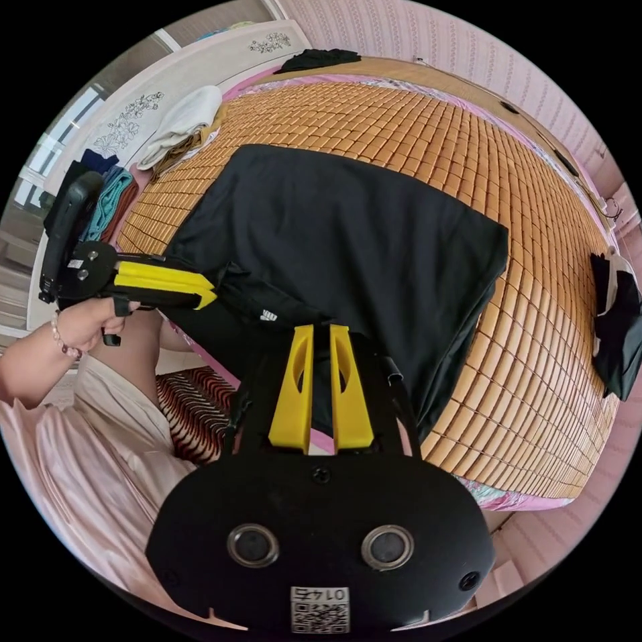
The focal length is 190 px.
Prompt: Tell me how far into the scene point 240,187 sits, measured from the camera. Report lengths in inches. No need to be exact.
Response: Depth: 12 inches.

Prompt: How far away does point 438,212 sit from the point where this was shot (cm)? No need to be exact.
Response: Approximately 23 centimeters.

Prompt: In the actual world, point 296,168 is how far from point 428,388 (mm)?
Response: approx 427 millimeters

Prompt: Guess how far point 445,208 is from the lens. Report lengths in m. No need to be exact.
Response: Estimated at 0.23 meters.

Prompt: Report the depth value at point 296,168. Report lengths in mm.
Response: It's 298 millimeters away.

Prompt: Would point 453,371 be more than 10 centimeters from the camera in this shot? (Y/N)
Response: Y

